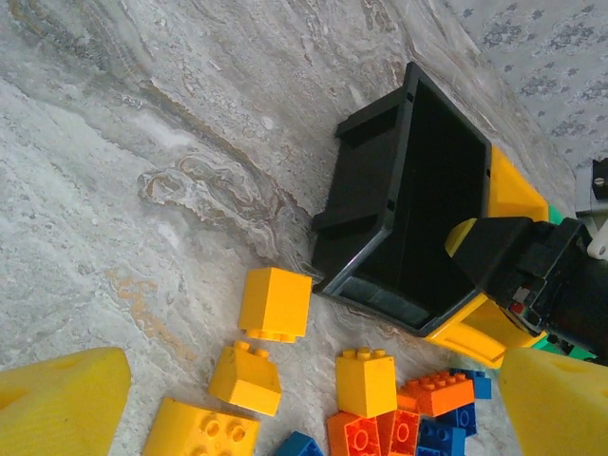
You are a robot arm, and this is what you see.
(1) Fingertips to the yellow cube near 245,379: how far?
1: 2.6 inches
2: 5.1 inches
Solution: 2
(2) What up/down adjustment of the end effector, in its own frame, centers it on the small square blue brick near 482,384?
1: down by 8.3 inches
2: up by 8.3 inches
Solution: 1
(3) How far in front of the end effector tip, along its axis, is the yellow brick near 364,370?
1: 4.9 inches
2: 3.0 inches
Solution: 1
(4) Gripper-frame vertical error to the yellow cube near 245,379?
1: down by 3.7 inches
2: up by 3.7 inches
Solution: 1
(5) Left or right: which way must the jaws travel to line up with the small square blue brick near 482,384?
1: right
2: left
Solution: 1
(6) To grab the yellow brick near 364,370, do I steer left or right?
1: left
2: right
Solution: 2
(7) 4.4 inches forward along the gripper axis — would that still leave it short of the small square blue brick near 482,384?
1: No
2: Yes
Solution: 2
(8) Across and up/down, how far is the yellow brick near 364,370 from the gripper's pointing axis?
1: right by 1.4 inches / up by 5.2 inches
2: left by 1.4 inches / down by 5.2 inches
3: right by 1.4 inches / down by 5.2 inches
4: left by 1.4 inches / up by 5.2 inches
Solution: 3
